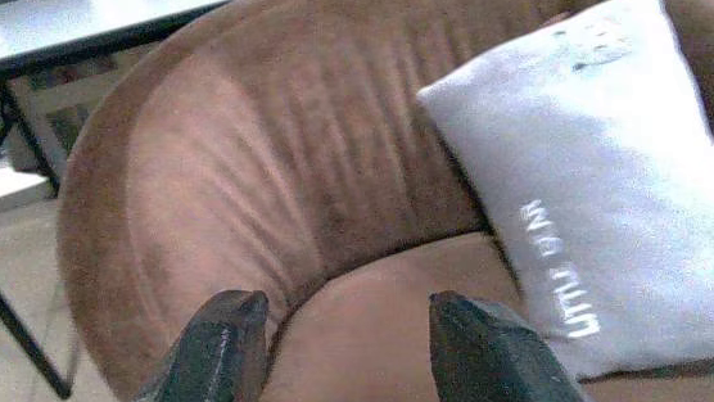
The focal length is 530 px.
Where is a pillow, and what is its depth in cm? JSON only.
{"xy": [591, 184], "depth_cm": 49.9}
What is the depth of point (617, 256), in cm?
47.1
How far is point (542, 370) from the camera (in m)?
0.069
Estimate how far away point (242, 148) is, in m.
0.607
